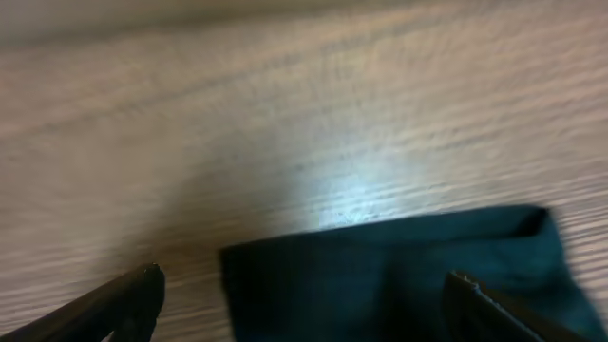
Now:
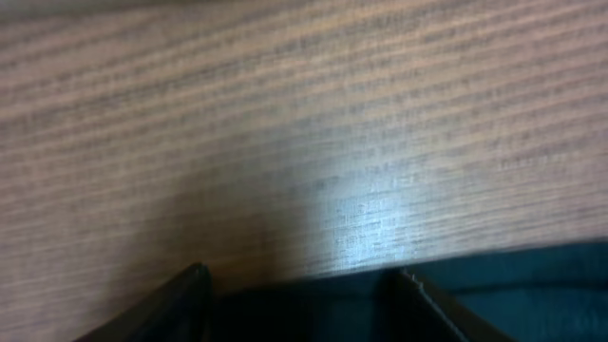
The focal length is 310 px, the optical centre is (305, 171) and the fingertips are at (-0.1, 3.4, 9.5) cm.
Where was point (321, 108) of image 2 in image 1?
[300, 111]
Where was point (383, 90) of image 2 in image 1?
[347, 96]
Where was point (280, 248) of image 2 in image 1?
[268, 216]
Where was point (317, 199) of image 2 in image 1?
[298, 178]
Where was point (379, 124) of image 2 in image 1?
[343, 123]
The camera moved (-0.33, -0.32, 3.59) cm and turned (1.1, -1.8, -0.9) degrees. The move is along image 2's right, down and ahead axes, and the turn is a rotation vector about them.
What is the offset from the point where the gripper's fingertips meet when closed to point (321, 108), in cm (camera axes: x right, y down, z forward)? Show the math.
In image 1: (300, 111)
Lens distortion: small, but there's too little parallax to triangulate reliably
Depth ≈ 11.4 cm
Right of the camera = (x − centre x) × depth / focal length = (321 − 305) × 11.4 / 310 = 0.6 cm
Down from the camera = (y − centre y) × depth / focal length = (108 − 171) × 11.4 / 310 = -2.3 cm
Offset = (right, down, depth) − fingertips = (0.6, -2.3, 11.4) − (-0.1, 3.4, 9.5) = (0.7, -5.7, 1.9) cm
Between the fingers? no
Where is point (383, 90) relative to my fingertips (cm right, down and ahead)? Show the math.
In image 1: (347, 96)
Lens distortion: small
Without the rotation = (347, 96) rotated by (-1.1, 1.8, 0.9) degrees = (358, 103)
Parallax in x = 358 − 383 = -25 px
Pixels from centre = 358 − 305 = 53 px
Depth = (focal length × move right − pixels from centre × move ahead) / parallax = (310 × (-0.33) − 53 × 3.59) / (-25) = (-102.3 − 190.27) / (-25) = -292.57 / (-25) = 11.7 cm
Right of the camera = (x − centre x) × depth / focal length = (383 − 305) × 11.7 / 310 = 2.9 cm
Down from the camera = (y − centre y) × depth / focal length = (90 − 171) × 11.7 / 310 = -3.1 cm
Offset = (right, down, depth) − fingertips = (2.9, -3.1, 11.7) − (-0.1, 3.4, 9.5) = (3.0, -6.5, 2.2) cm
Between the fingers? no
